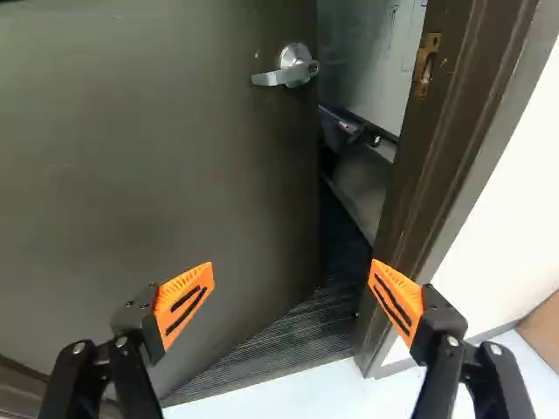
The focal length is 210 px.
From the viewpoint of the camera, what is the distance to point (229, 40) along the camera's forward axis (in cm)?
38.7

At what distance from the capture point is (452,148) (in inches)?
10.18

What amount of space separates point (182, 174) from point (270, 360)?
85.4 centimetres

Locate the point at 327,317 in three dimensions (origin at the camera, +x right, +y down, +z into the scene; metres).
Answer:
(0.195, 0.483, 1.018)

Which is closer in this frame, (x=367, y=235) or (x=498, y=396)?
(x=498, y=396)

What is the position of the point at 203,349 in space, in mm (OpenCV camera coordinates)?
(-325, 507, 803)

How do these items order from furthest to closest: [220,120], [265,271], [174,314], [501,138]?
[265,271]
[220,120]
[501,138]
[174,314]

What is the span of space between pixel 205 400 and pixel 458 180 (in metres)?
1.088

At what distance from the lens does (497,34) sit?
0.603 ft

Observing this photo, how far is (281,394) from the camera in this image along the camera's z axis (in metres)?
0.806

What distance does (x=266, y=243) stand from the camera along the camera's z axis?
0.718 m

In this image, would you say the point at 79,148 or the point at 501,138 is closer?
the point at 501,138

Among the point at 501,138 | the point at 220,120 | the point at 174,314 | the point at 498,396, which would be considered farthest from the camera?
the point at 220,120

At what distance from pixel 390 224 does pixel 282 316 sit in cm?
82.2

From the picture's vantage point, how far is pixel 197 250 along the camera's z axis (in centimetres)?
56.9

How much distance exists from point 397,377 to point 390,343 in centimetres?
33.1

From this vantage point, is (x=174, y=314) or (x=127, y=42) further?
(x=127, y=42)

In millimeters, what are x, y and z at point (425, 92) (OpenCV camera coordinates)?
(184, -168, 274)

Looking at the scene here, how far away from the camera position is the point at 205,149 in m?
0.459

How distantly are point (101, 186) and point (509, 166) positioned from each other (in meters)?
0.658

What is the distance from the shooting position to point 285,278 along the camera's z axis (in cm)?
89.5

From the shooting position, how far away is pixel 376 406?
75.2 cm

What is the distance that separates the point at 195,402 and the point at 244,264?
0.619 meters
